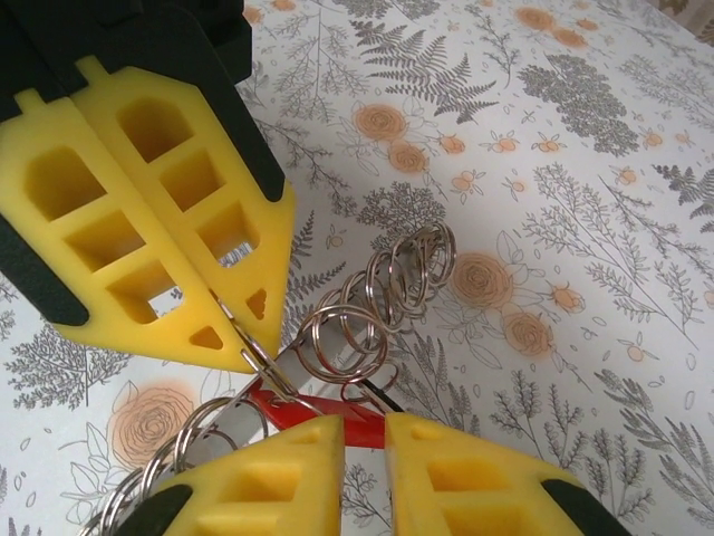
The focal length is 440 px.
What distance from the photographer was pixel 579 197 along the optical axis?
31.4cm

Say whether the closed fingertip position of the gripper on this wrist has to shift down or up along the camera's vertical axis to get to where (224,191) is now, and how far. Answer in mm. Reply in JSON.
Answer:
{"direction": "up", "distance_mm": 51}

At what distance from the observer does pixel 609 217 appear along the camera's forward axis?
1.008ft

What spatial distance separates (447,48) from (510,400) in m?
0.316

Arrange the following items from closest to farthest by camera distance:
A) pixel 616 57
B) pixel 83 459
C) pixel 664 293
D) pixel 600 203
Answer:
pixel 83 459 < pixel 664 293 < pixel 600 203 < pixel 616 57

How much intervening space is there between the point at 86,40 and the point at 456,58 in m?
0.372

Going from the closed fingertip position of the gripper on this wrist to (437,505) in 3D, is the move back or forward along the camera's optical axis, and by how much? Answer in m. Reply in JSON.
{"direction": "back", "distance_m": 0.035}

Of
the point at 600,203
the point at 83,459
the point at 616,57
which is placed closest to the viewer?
the point at 83,459

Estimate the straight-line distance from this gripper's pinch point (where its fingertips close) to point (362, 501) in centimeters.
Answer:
12.9

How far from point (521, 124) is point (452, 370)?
22.0cm

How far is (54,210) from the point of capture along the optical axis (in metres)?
0.078

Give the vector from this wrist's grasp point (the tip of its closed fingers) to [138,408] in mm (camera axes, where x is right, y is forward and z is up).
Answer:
(-109, 118, -33)

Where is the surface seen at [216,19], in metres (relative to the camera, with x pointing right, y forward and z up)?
(-0.039, 0.118, 0.068)

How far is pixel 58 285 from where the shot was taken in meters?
0.076

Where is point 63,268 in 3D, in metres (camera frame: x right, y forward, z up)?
(-0.052, 0.076, 0.000)

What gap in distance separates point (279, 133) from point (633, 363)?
0.274 m

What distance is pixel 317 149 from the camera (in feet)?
1.027

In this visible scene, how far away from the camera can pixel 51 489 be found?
19.0 cm

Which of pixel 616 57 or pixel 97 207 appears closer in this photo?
pixel 97 207

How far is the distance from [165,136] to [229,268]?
29 mm

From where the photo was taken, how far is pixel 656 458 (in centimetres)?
22.3

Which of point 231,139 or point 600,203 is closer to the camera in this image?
point 231,139

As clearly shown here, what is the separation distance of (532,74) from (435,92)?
0.327 ft

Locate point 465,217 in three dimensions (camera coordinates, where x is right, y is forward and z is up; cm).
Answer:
(7.1, 29.4, 3.4)

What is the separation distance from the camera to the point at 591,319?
262 millimetres

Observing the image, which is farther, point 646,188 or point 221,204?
point 646,188

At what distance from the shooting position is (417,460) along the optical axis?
6.9 centimetres
